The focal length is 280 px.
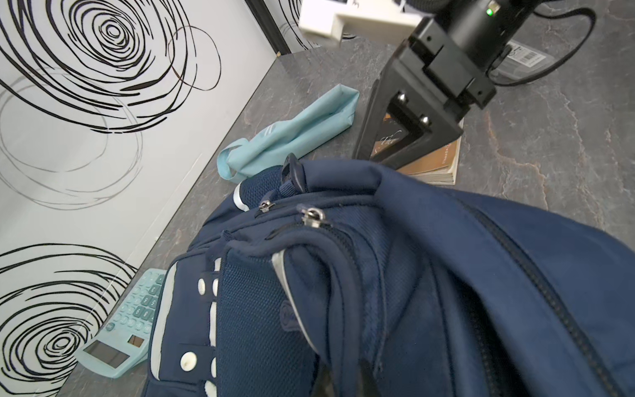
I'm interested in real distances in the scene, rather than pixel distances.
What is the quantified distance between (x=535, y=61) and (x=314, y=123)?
12.38 inches

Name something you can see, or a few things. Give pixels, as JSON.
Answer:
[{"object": "brown book", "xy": [437, 164]}]

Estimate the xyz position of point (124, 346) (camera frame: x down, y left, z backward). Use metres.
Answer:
(0.196, 0.270, -0.415)

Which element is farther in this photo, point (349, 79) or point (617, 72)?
point (349, 79)

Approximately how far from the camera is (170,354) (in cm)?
27.7

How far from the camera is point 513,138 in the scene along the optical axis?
319mm

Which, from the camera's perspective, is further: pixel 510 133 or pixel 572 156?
pixel 510 133

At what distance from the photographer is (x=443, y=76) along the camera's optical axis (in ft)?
0.56

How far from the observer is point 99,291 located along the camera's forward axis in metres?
0.55

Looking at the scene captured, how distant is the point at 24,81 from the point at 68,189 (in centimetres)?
15.5

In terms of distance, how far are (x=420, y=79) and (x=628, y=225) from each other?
0.24 metres

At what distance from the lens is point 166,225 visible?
0.62 meters

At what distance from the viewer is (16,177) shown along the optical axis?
47.0cm

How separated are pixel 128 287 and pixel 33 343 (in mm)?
140

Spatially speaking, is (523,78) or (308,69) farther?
(308,69)

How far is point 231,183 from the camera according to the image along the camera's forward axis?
55.9cm

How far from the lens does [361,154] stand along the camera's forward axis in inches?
8.07

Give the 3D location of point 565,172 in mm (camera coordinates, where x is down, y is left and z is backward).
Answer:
(-26, -263, -269)
